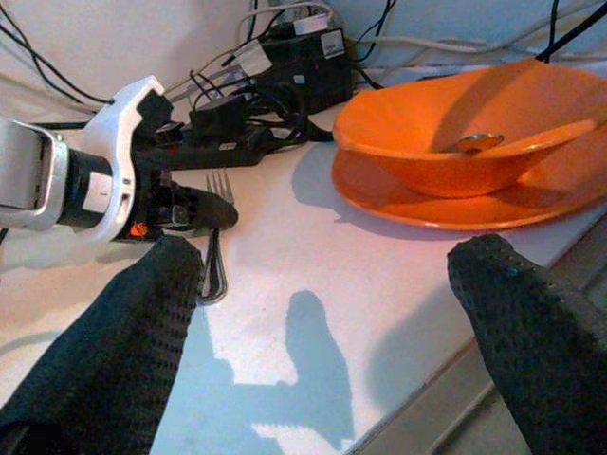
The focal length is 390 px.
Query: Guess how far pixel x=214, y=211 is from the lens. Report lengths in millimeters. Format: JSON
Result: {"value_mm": 301}
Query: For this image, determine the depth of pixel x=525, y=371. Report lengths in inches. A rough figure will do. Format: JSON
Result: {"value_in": 3}
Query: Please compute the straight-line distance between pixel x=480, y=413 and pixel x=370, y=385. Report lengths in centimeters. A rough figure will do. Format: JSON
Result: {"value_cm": 5}
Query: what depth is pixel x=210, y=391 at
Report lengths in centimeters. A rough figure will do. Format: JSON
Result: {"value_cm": 19}
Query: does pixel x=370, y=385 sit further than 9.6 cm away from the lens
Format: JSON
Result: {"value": true}
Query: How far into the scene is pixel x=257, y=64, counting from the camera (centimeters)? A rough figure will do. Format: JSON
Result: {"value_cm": 59}
